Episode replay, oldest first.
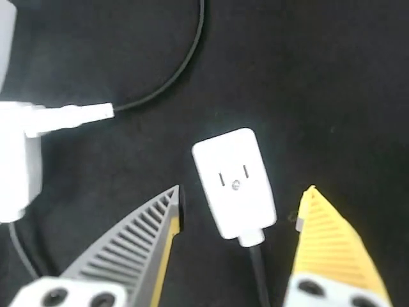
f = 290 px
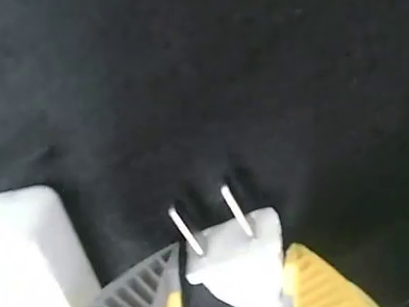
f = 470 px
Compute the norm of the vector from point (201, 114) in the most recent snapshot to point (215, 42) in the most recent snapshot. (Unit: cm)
1.5 cm
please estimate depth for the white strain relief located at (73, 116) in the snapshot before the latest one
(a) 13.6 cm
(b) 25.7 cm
(a)
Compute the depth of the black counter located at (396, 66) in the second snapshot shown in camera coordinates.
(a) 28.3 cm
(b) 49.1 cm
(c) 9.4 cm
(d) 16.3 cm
(c)
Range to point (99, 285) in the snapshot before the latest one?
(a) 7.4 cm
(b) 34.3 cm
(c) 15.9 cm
(a)
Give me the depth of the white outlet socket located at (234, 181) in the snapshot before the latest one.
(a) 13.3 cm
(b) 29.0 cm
(a)
